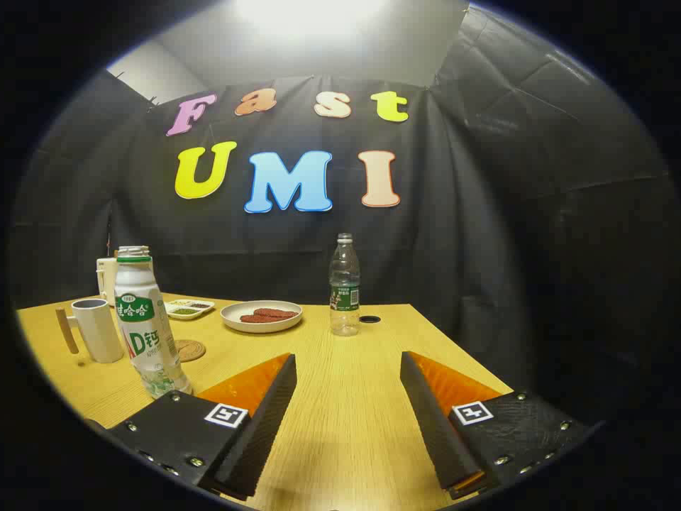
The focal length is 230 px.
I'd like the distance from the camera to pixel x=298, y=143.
From the viewpoint of this photo, pixel x=298, y=143 is 87.1cm away.

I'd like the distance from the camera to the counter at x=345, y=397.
From the viewpoint of this photo, the counter at x=345, y=397 is 21.7cm away.

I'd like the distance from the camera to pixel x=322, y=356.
From the viewpoint of this photo, pixel x=322, y=356 is 33.5cm away.

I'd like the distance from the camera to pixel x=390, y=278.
From the viewpoint of this photo, pixel x=390, y=278 is 88.7cm away.

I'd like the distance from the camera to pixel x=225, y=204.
From the viewpoint of this photo, pixel x=225, y=204 is 85.7cm away.

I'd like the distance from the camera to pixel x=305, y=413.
From the viewpoint of this photo, pixel x=305, y=413 is 18.3cm away.

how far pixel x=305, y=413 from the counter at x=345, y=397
Pixel x=305, y=413 and the counter at x=345, y=397 are 5.4cm apart.

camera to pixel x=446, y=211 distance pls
The picture puts pixel x=446, y=211 at a depth of 81.7cm.

